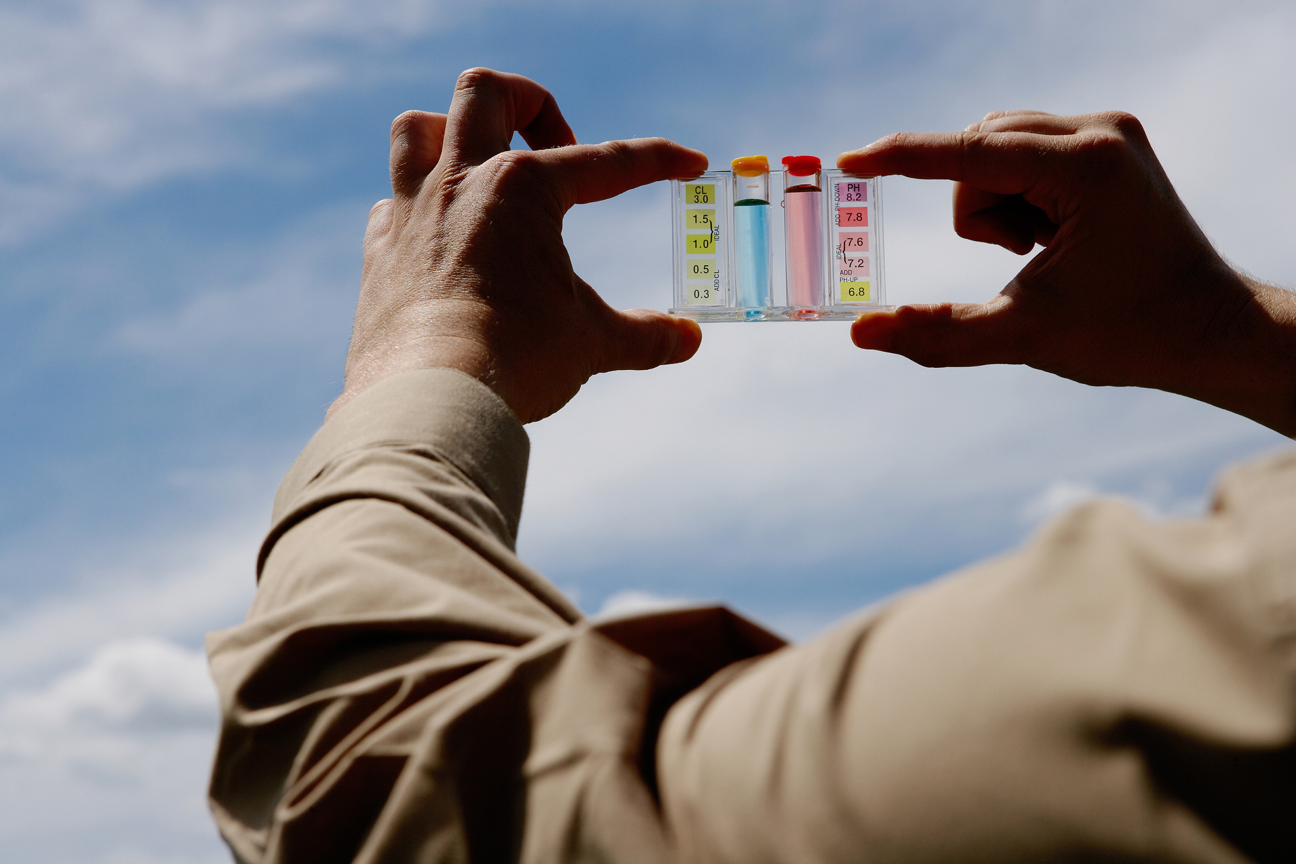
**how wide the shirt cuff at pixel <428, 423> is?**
About 10.0 cm

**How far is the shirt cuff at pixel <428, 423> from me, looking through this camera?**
About 62.6 cm

